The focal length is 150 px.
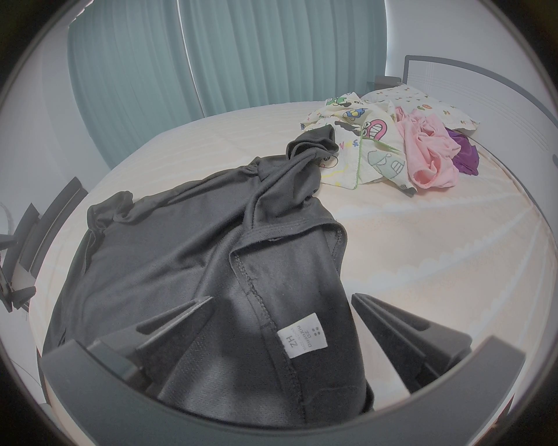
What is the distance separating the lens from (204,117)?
1131 millimetres

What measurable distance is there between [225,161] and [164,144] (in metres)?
0.546

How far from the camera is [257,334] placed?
83mm

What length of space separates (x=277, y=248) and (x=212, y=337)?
0.080 metres

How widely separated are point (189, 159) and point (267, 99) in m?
1.219

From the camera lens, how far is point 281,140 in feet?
1.010

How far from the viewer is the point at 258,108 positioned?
78.2cm

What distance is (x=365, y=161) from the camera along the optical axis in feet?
0.578

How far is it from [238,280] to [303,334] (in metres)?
0.060

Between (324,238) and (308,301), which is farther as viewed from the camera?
(324,238)

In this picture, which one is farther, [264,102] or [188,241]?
[264,102]

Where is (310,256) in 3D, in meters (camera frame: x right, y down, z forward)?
(0.024, 0.024, 0.109)

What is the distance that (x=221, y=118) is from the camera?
70.8 cm

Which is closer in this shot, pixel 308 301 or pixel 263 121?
pixel 308 301

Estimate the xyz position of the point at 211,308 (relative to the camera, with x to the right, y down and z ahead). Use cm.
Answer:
(-4.4, 5.6, 8.6)

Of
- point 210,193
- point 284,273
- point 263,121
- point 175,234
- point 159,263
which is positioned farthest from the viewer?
point 263,121

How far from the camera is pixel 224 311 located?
0.093m

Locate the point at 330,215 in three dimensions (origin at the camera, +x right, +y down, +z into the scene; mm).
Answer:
(54, -8, 151)

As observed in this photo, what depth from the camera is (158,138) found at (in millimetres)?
732

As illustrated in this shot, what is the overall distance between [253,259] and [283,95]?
1.483 meters

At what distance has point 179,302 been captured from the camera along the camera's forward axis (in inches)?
3.89

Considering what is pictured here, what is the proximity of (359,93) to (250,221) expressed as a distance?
1730 millimetres

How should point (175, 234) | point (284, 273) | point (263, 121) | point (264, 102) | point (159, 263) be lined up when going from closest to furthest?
1. point (284, 273)
2. point (159, 263)
3. point (175, 234)
4. point (263, 121)
5. point (264, 102)
